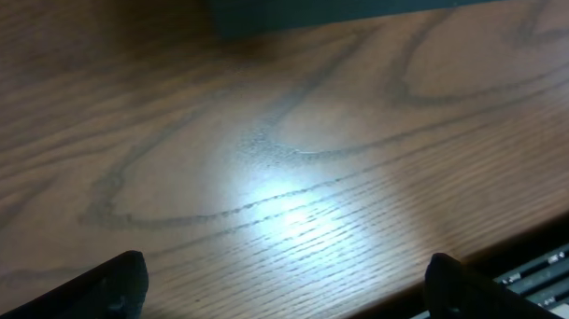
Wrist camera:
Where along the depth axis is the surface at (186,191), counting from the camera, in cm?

~19.8 cm.

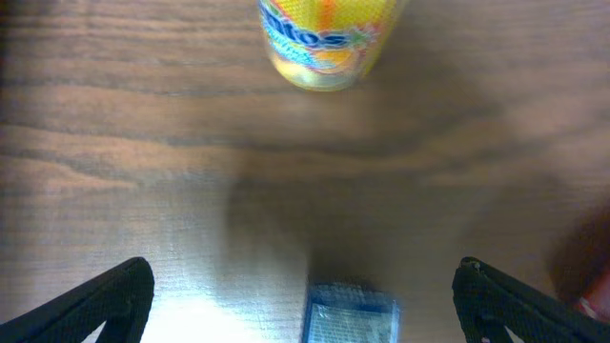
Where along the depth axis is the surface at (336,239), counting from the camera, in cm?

~15.1 cm.

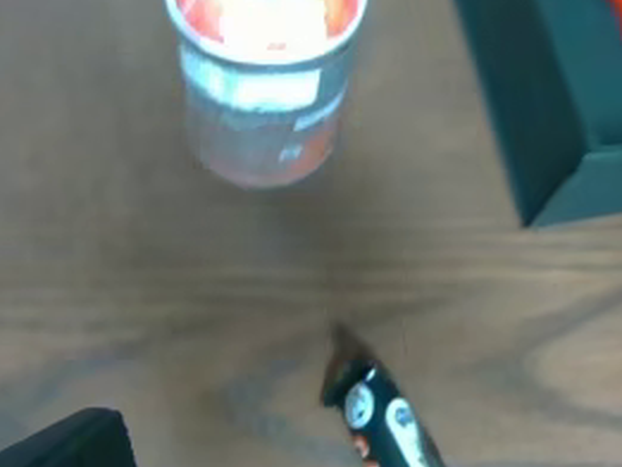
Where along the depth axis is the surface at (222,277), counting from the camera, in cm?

~34.2 cm.

